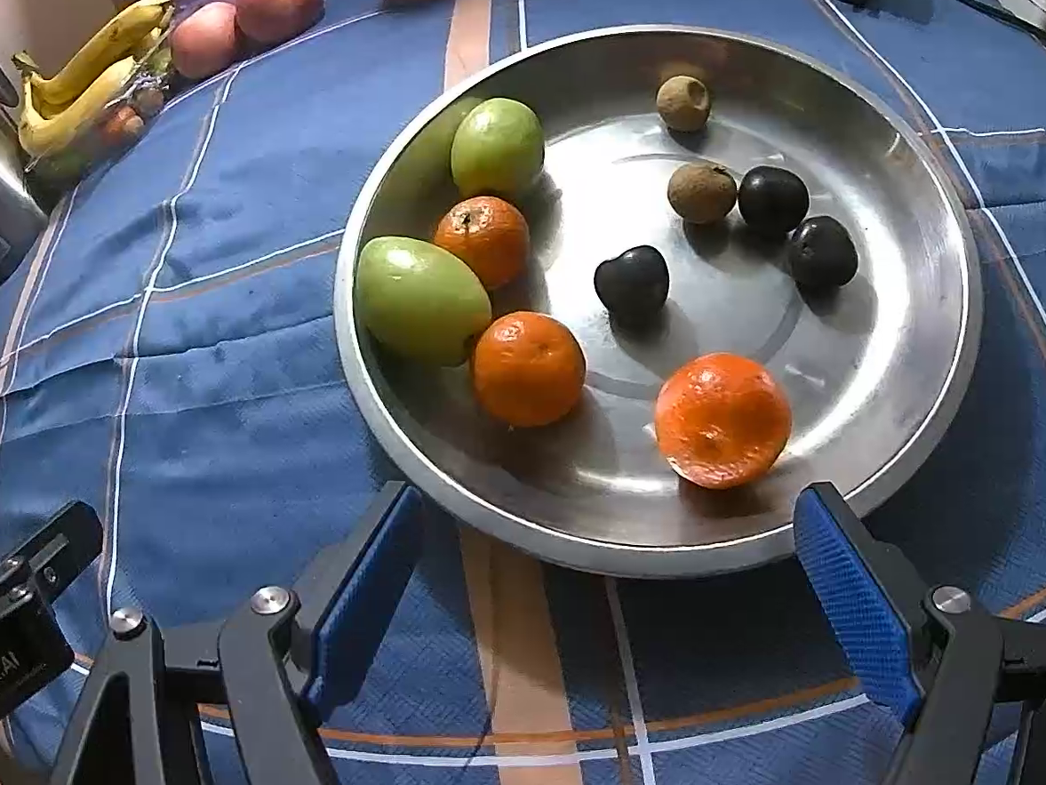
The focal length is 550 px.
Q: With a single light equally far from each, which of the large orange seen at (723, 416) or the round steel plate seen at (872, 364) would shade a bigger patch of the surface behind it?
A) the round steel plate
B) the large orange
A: A
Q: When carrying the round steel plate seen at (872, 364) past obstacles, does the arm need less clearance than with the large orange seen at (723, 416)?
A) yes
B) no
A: B
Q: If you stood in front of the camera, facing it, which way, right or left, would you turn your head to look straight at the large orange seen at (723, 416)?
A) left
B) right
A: A
